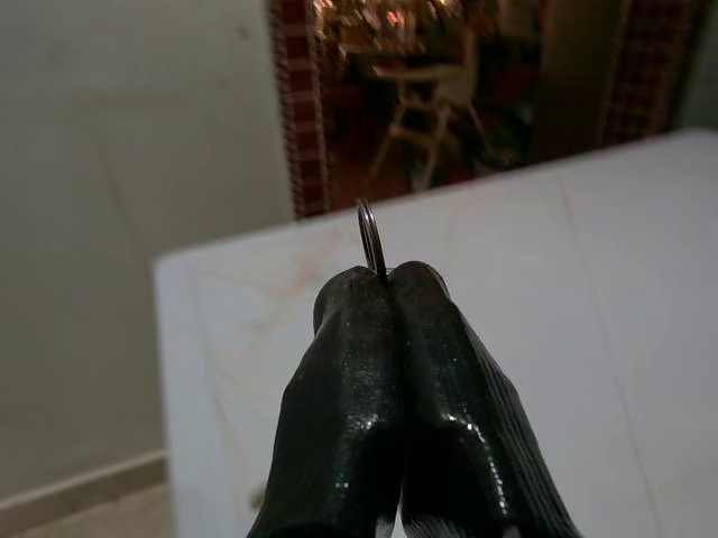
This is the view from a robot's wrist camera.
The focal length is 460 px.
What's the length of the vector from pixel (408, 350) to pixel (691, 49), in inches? around 51 in
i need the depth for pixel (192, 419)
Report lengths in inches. around 10 in
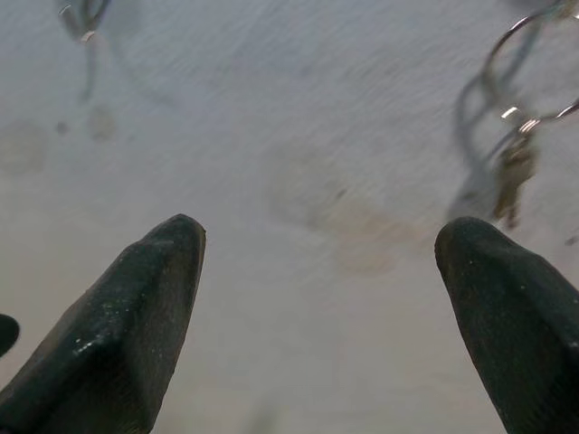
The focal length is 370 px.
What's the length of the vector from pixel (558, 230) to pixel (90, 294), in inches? around 8 in
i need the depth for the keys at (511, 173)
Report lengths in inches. around 7 in
